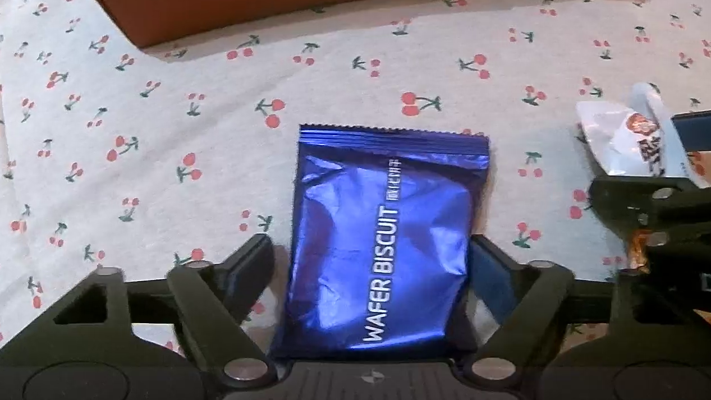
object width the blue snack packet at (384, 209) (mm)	61
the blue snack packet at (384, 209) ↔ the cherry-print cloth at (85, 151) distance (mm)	156
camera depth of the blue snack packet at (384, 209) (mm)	149
